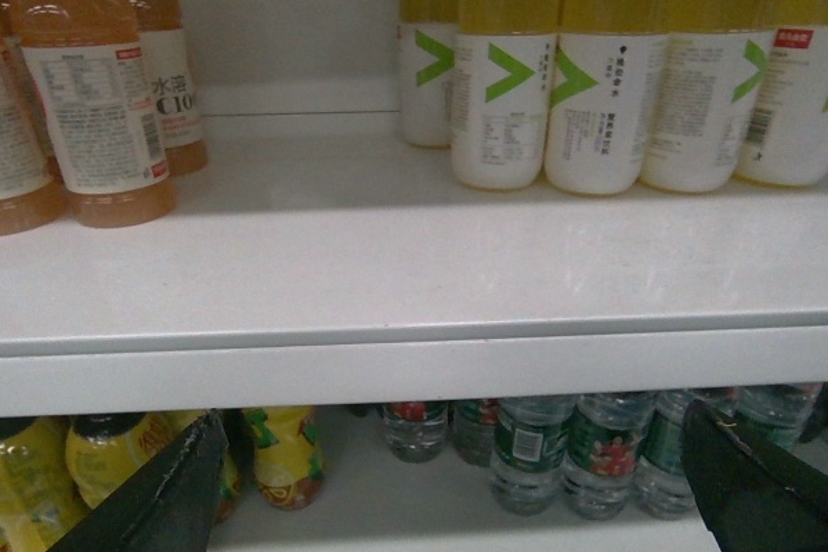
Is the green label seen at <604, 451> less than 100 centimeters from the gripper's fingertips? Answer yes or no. Yes.
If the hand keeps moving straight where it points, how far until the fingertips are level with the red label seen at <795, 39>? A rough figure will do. 31 centimeters.
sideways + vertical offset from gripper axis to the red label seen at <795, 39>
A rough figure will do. 24 centimeters to the right, 4 centimeters up.
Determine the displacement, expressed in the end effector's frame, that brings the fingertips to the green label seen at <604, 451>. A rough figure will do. 16 centimeters to the right, 26 centimeters down, 26 centimeters forward.
